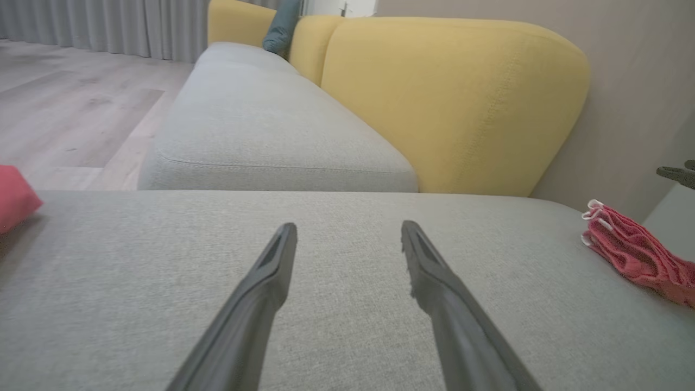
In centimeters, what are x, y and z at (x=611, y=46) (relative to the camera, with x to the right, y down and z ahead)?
(60.3, -36.8, 56.6)

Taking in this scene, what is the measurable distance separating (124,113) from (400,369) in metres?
1.80

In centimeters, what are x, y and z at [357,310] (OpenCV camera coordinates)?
(0.7, 7.5, 19.0)

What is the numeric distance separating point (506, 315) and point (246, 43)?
2.72m

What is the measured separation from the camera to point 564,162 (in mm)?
664

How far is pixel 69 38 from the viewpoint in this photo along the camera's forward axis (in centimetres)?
243.8

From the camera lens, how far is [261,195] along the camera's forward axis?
0.32 metres

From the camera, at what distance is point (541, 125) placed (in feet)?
1.85

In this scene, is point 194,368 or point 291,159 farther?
point 291,159

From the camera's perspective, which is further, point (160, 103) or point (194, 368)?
point (160, 103)

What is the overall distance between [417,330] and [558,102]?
0.62 metres

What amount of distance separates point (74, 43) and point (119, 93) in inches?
71.14

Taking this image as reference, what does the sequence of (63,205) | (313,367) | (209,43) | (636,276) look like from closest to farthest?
(313,367)
(63,205)
(636,276)
(209,43)

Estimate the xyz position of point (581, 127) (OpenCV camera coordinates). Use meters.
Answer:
(0.574, -0.196, 0.629)

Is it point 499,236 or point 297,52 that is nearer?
point 499,236

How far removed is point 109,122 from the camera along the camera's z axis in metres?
1.23

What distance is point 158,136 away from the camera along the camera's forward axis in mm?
479

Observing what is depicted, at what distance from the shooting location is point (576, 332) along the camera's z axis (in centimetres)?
21.7

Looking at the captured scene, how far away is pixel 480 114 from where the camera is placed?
53.8 centimetres

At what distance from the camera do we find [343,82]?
3.747 ft

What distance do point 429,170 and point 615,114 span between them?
1.410 feet

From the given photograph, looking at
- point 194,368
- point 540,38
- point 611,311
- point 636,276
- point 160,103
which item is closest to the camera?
point 194,368

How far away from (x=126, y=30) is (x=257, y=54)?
2.02 meters
